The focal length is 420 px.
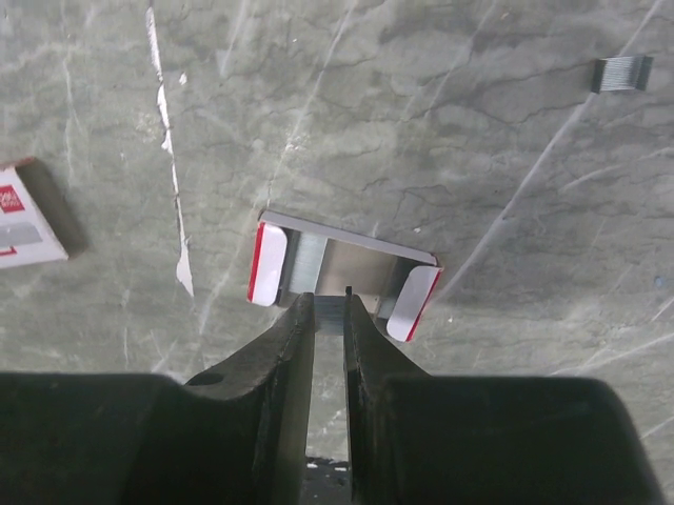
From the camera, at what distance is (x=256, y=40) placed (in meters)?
0.127

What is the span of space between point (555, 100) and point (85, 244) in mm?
186

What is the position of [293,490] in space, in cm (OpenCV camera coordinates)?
(-1.1, 5.2, 8.8)

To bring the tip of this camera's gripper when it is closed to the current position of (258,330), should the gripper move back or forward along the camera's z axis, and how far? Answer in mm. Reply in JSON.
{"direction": "forward", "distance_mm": 38}

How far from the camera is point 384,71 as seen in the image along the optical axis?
0.128 m

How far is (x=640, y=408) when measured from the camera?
7.31 inches

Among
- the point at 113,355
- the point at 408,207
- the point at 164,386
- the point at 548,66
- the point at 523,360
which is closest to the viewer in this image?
the point at 164,386

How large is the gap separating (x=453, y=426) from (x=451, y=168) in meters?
0.121

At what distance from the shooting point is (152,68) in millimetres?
135

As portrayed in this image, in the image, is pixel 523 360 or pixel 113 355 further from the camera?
pixel 113 355

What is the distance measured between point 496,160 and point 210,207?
10.5cm

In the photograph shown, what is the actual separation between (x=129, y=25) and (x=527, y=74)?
0.125 m

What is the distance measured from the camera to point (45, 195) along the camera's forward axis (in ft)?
0.521

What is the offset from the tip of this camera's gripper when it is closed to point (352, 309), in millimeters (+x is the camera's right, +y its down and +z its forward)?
(7, -1, -27)

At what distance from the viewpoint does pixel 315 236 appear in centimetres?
15.9

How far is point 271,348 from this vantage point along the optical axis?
9.2cm

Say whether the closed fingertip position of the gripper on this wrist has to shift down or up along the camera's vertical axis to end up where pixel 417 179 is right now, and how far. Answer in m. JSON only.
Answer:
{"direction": "up", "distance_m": 0.043}

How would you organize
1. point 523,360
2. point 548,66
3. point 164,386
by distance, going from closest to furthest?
point 164,386, point 548,66, point 523,360

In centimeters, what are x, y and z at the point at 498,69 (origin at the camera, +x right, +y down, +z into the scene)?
(4.6, -5.5, 12.4)

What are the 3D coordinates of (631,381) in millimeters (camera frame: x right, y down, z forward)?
(125, 57, 178)

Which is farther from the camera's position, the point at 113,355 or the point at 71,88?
the point at 113,355

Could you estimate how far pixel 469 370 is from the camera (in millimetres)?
186

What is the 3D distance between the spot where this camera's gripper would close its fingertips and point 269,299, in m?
0.030

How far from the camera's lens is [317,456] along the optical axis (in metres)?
0.230

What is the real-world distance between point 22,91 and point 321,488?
242mm

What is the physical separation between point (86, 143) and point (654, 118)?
19.2 centimetres
